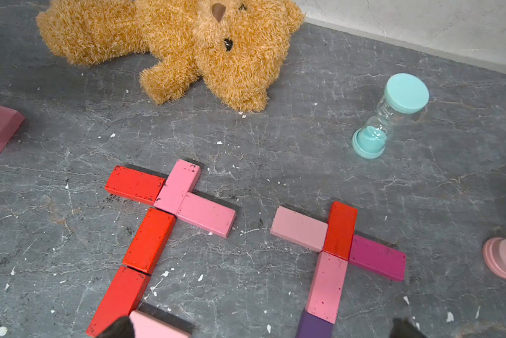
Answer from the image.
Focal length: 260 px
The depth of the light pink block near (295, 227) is 28.7 cm.
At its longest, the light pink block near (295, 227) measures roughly 6.0 cm.
